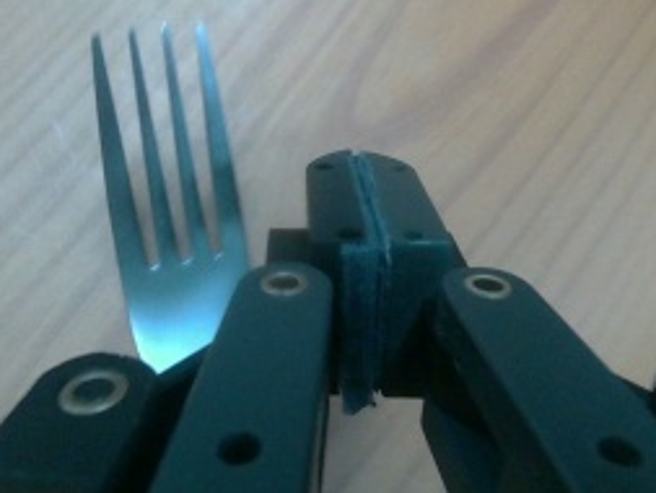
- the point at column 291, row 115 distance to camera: 11.7 centimetres
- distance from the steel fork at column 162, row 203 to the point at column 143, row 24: 3.7 centimetres
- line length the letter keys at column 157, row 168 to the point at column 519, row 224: letter keys not visible
